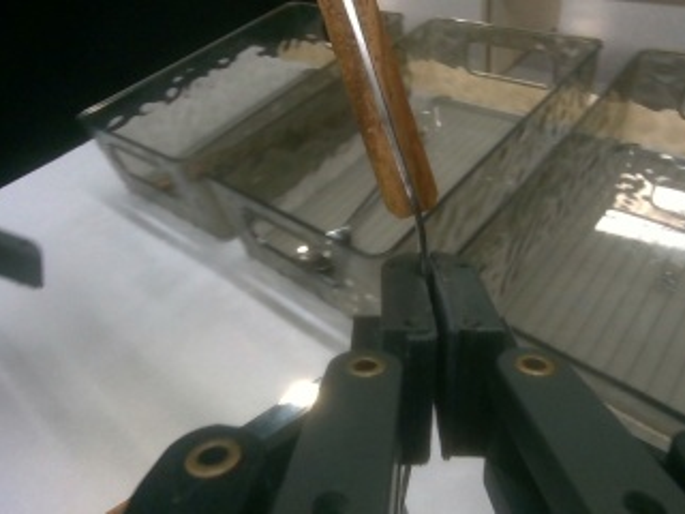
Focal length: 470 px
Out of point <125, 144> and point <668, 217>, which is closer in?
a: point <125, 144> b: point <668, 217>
b
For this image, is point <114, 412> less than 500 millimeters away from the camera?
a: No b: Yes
b
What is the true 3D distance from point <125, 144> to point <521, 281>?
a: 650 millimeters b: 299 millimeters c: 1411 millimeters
b
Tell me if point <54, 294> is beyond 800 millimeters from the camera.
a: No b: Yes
a
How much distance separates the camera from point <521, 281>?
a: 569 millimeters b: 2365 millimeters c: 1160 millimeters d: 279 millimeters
d
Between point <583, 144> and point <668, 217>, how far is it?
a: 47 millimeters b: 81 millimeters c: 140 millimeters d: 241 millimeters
b
